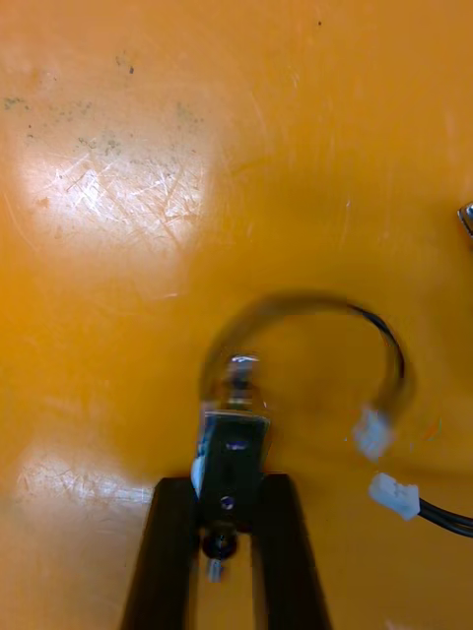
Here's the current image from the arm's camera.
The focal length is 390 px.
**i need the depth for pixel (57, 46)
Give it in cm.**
approximately 8.6 centimetres

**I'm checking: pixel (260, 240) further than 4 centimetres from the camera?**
yes

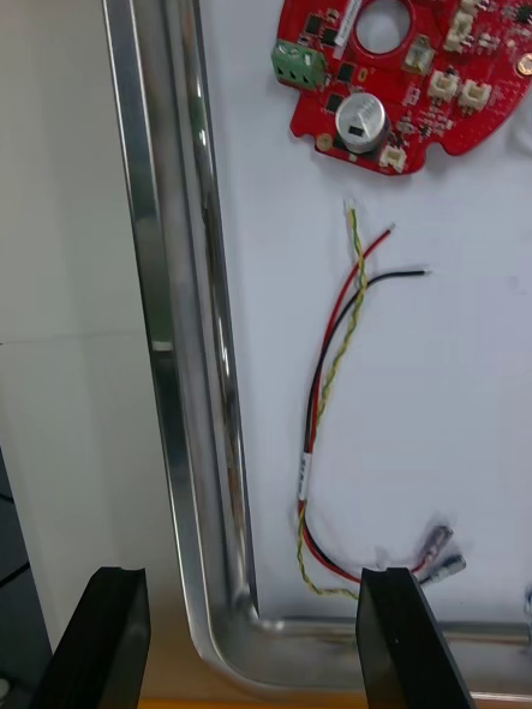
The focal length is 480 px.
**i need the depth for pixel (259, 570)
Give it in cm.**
approximately 22.9 centimetres

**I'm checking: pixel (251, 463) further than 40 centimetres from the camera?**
no

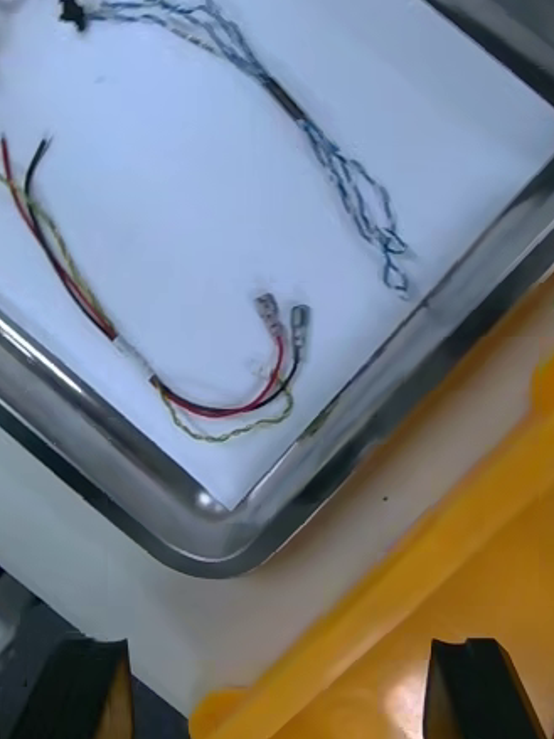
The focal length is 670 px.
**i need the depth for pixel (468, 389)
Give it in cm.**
approximately 27.1 centimetres

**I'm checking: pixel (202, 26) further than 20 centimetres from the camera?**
yes

